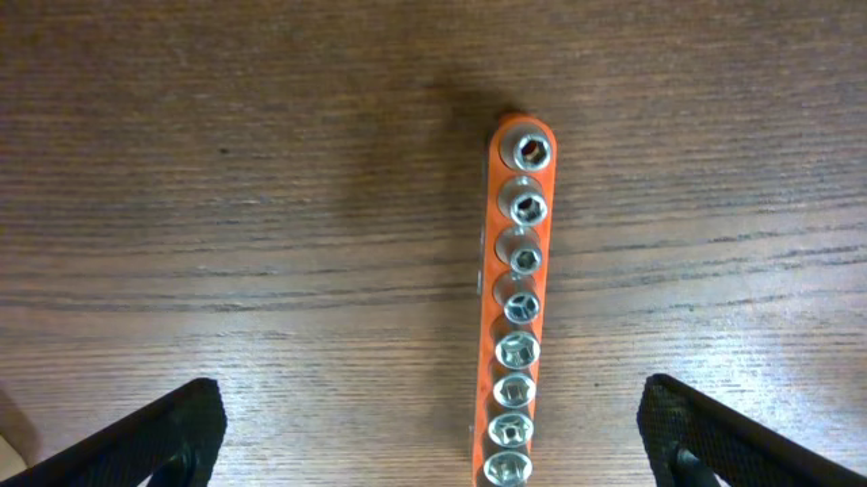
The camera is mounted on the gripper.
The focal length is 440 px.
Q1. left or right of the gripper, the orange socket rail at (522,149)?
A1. right

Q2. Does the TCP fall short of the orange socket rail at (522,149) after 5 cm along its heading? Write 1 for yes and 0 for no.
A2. 0

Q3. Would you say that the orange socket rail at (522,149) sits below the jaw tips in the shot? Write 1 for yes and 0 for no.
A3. 0

